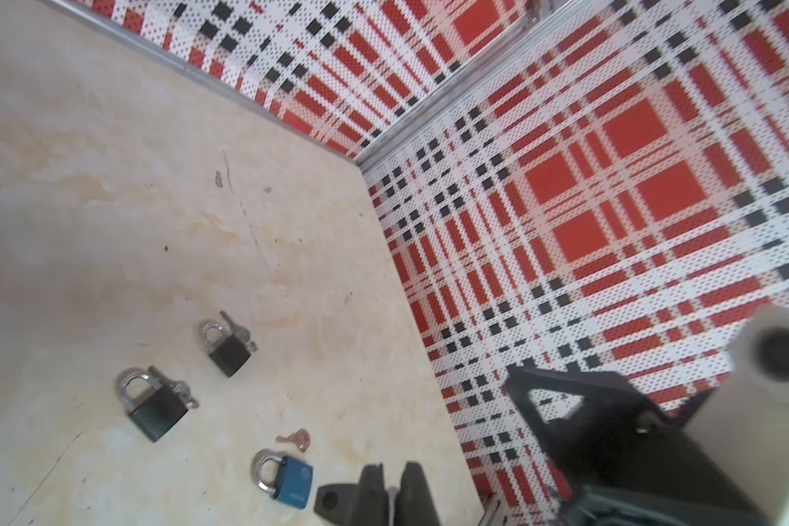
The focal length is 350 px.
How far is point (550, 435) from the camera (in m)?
0.198
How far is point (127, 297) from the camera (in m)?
0.297
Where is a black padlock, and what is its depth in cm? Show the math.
Location: (166, 401)
Edges: (131, 369), (176, 422)
Apparent size = sqrt((176 - 131)**2 + (422 - 369)**2) = 70 px
Actual size ~ 5.3 cm
Distance = focal length * actual size / apparent size = 350 * 5.3 / 70 = 26.5 cm
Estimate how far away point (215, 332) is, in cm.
34.8
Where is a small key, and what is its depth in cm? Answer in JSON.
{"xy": [300, 438], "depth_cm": 37.9}
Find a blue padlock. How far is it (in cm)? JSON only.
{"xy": [293, 478], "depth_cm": 33.7}
